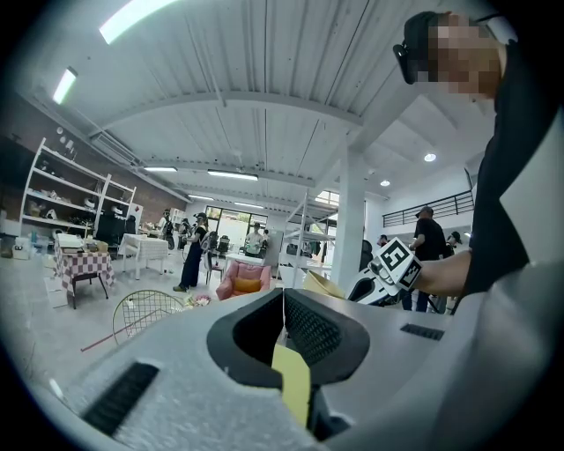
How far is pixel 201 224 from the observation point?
2496 millimetres

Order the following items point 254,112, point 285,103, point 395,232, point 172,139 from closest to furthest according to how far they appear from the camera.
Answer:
point 285,103 → point 254,112 → point 172,139 → point 395,232

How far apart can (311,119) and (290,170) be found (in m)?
1.489

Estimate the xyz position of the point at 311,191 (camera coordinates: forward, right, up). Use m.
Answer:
(3.485, 0.765, 0.859)

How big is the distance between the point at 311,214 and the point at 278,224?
2351mm

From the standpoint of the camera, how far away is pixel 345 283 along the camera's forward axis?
135.4 cm

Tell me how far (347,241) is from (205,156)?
3.462m

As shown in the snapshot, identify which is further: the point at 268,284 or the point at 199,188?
the point at 199,188

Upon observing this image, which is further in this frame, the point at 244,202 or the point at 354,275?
the point at 244,202

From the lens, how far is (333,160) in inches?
83.80

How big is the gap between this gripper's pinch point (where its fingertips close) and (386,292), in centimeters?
25.2

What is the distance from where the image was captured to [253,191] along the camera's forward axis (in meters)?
4.543

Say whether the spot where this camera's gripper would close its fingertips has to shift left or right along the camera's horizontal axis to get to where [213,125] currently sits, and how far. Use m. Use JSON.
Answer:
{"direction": "left", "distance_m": 1.182}

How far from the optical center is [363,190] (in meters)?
1.536

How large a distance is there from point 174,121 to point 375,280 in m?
3.216

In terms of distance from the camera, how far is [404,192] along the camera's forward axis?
6036 millimetres

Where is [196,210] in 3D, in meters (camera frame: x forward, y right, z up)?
(4.455, -3.233, 0.468)

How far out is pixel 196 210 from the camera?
445.9 cm

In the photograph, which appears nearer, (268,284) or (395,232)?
(268,284)

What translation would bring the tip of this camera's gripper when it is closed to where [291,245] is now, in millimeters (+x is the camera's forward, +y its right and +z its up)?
(3139, 195, -485)

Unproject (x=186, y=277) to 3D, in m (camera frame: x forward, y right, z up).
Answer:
(2.222, -1.929, -1.090)

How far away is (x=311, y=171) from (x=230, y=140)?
1.835m

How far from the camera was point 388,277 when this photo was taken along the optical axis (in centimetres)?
22.9

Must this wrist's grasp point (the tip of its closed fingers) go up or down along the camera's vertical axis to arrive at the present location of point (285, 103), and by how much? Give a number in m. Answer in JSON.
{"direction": "up", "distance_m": 1.413}

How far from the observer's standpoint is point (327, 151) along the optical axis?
2.172 metres

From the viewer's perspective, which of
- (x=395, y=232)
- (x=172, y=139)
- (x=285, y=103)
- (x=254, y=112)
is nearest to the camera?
(x=285, y=103)

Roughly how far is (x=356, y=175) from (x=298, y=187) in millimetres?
2286
